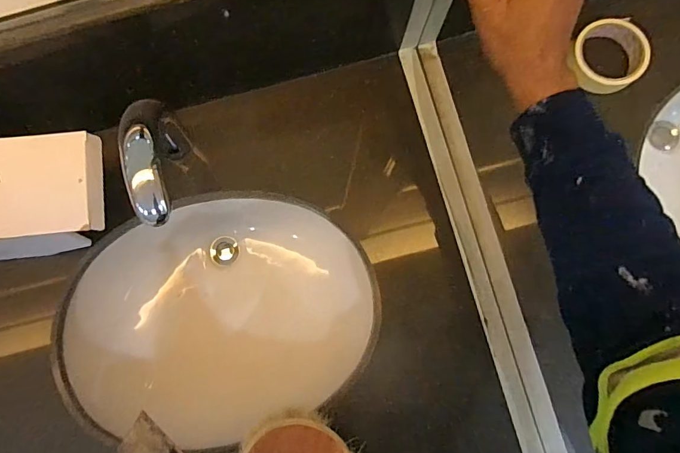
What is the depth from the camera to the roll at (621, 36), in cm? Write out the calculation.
Opposite edges: (572, 54), (652, 54)
True size parallel to the image plane: about 10.6 cm
Size in pixels = 652 - 572 = 80 px
Focal length: about 430 px
Distance from the camera = focal length * true size / size in pixels = 430 * 10.6 / 80 = 57.0 cm
